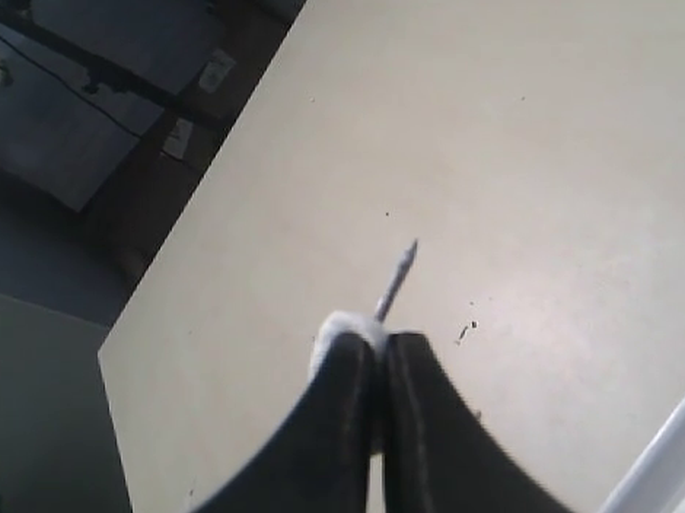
Is the surface at 410,163 in front of the surface at 200,331, as seen from the camera? Reply YES or NO. Answer: YES.
Estimate the camera's range to the surface at 174,50. Roughly is fine. Answer: About 1856 mm.
is the surface at 92,9 more distant from the lens than the surface at 650,145
Reply YES or NO. Answer: YES.
Depth reading at the surface at 233,494? Roughly is fine. Answer: About 75 mm.
Give me the depth of the surface at 302,295. Roughly is fine. Answer: About 574 mm.
In three-dimensional space, how far apart are the surface at 233,494 and the surface at 650,145? Roughly is fine. Answer: About 332 mm.
